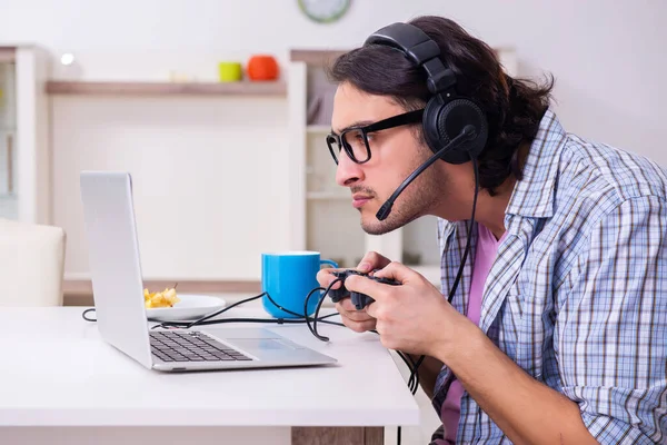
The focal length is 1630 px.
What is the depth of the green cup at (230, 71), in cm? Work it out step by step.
Opposite edges: (218, 71), (242, 71)
True span ≈ 7.3 cm
Span in the image = 242 − 218 = 24 px
Depth = focal length × true span ÷ span in the image = 1630 × 7.3 ÷ 24 = 495.8 cm
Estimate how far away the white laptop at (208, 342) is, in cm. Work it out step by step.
Opposite edges: (83, 172), (300, 365)
True span ≈ 35.6 cm
Span in the image = √((300 − 83)² + (365 − 172)²) = 290 px
Depth = focal length × true span ÷ span in the image = 1630 × 35.6 ÷ 290 = 200.1 cm
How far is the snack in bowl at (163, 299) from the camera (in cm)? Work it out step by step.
Opposite edges: (144, 300), (178, 298)
True span ≈ 5.0 cm
Span in the image = √((178 − 144)² + (300 − 298)²) = 34 px
Depth = focal length × true span ÷ span in the image = 1630 × 5.0 ÷ 34 = 239.7 cm
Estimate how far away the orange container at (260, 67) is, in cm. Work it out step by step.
Opposite edges: (246, 67), (279, 67)
True span ≈ 9.8 cm
Span in the image = 279 − 246 = 33 px
Depth = focal length × true span ÷ span in the image = 1630 × 9.8 ÷ 33 = 484.1 cm
